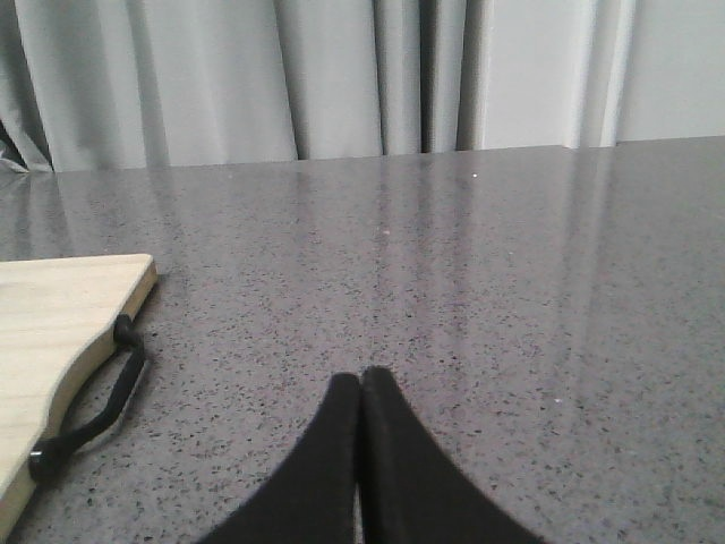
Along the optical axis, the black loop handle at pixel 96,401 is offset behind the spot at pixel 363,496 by 7 inches.
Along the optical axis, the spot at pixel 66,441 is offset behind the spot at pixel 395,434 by 5 inches.
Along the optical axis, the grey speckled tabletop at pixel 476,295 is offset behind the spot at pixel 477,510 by 11 inches.
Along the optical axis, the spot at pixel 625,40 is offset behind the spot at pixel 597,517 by 18 inches.
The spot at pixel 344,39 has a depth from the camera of 26 inches.
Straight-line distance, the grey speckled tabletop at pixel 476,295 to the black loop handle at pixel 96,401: 9 inches.
